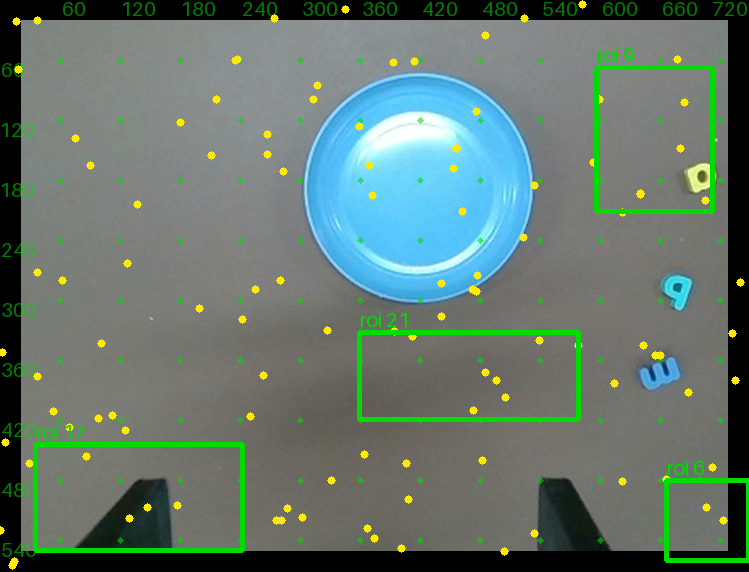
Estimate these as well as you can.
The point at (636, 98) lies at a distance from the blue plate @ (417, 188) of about 8.5 inches.
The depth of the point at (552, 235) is 22.4 inches.
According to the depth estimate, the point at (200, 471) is 23.8 inches from the camera.
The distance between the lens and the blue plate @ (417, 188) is 21.8 inches.
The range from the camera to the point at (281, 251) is 22.4 inches.
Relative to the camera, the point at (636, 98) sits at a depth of 21.6 inches.
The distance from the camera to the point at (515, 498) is 24.2 inches.
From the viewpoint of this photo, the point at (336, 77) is 21.3 inches away.
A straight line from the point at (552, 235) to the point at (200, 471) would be 15.7 inches long.
